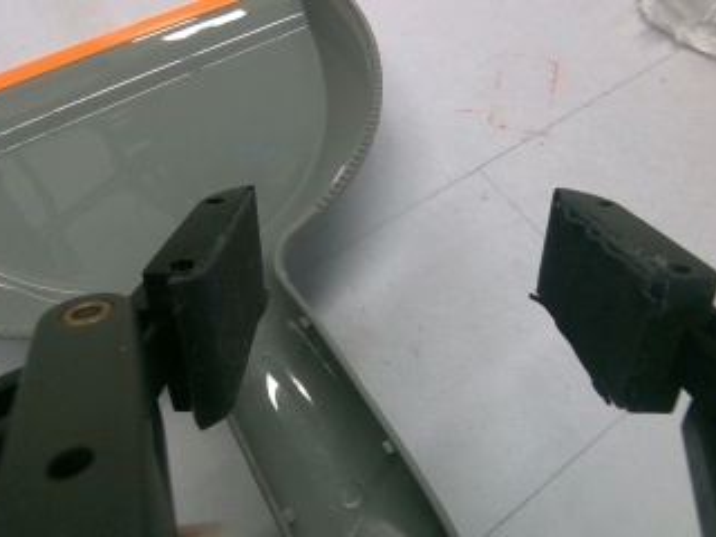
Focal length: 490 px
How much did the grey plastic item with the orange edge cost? Can't tell from the photo.
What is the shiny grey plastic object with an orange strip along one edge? It is a dustpan.
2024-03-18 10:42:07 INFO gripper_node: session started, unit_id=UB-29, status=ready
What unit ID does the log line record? The log line records the unit ID UB-29.
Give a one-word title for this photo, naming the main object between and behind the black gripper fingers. Dustpan
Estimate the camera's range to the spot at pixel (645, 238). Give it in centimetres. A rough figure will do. ~8 centimetres
